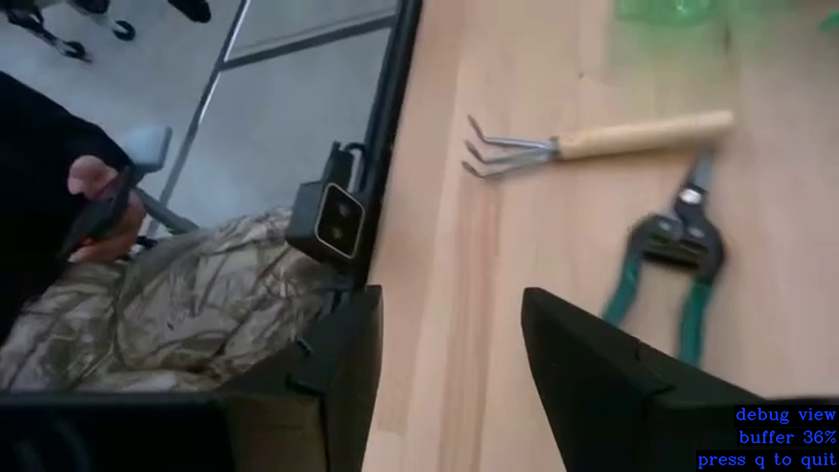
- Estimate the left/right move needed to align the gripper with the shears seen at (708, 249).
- 14.1 cm to the right.
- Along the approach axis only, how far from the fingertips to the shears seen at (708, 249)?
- 10.8 cm.
